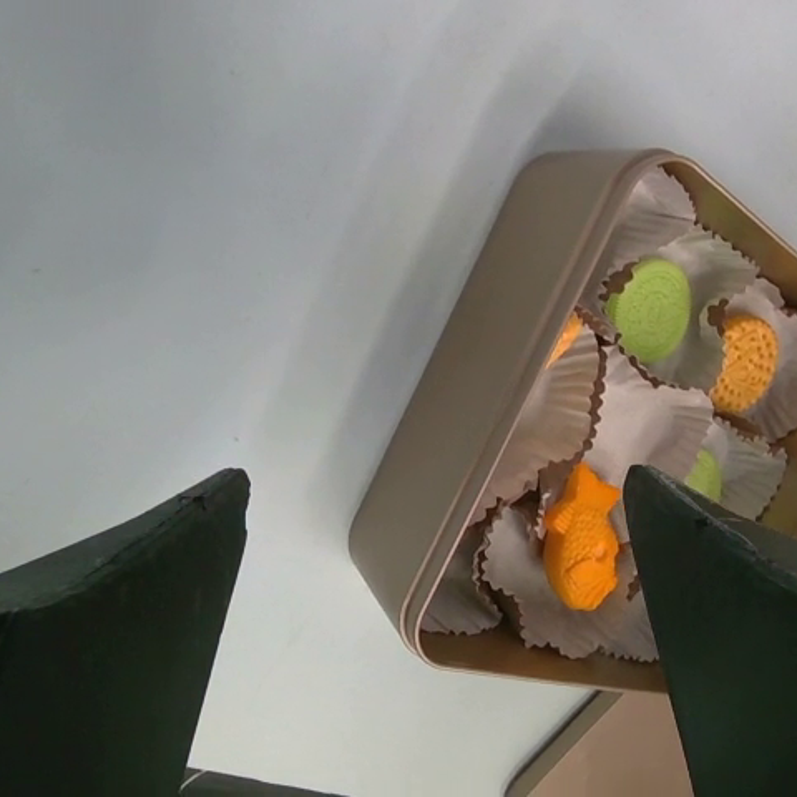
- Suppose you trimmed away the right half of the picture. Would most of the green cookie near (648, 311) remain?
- no
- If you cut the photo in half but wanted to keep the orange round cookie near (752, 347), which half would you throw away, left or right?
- left
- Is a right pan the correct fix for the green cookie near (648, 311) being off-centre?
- yes
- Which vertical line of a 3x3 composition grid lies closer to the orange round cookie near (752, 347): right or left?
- right
